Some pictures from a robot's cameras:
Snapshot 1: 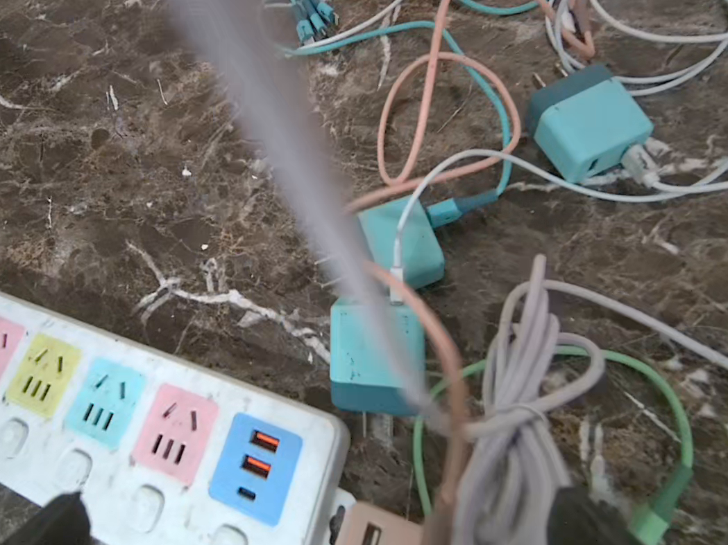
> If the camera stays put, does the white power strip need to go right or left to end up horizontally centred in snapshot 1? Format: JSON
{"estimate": "right"}
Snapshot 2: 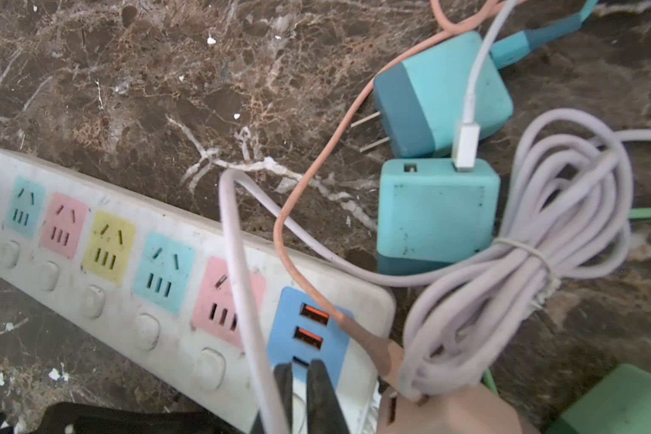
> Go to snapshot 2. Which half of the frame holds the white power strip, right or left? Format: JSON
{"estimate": "left"}
